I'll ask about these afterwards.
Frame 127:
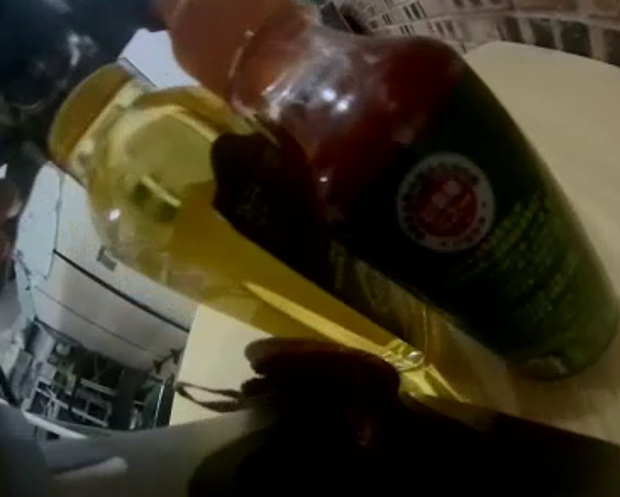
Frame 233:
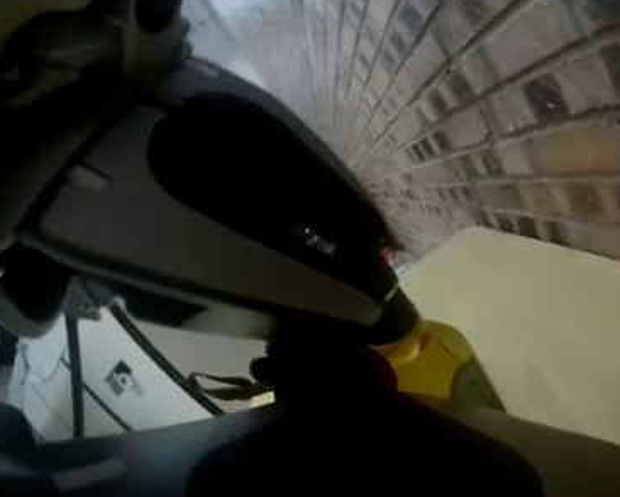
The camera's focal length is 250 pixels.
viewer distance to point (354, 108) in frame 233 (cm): 78.5
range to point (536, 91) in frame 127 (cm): 16.2
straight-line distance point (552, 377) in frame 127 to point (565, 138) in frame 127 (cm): 16.6
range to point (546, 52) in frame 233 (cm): 13.2
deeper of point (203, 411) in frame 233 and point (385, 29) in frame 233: point (203, 411) in frame 233
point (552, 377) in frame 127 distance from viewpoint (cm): 6.5
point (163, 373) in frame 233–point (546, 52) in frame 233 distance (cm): 182.2
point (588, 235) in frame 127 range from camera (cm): 8.1
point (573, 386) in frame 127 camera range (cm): 5.9
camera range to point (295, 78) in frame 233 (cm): 144.3
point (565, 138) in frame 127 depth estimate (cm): 11.7
